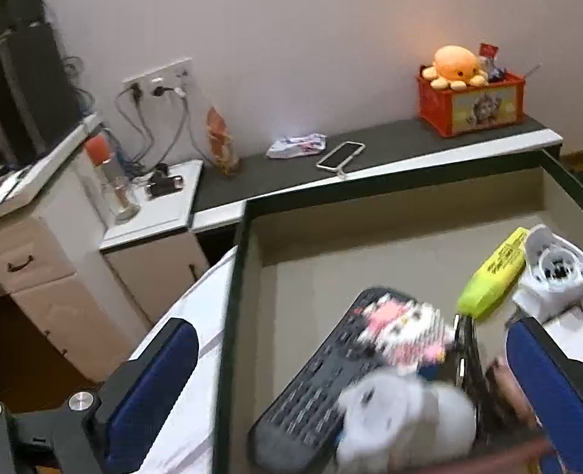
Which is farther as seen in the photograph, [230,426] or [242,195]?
[242,195]

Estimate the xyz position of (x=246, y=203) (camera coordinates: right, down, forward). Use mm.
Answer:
(-38, -28, 312)

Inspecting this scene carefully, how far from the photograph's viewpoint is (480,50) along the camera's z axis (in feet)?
3.588

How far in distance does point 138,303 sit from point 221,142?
0.573m

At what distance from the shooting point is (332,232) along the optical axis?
322 millimetres

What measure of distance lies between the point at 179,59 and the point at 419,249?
1.052 meters

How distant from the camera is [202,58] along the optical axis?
106.0 centimetres

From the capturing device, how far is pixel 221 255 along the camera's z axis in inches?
41.81

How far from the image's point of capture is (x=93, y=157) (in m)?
0.913

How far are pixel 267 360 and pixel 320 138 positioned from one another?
1.033 metres

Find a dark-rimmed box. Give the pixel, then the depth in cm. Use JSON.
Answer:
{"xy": [235, 300], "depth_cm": 24.9}

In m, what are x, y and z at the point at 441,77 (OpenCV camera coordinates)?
(0.442, -0.482, 0.989)

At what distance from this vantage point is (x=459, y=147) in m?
1.003

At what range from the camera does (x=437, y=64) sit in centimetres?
99.1

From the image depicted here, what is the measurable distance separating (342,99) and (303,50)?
217 mm

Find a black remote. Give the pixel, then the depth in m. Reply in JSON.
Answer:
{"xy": [319, 397], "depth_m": 0.204}

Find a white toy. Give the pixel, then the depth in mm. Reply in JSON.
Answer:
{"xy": [407, 415], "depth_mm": 138}

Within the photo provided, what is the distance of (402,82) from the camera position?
1.160m

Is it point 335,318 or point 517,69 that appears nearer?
point 335,318
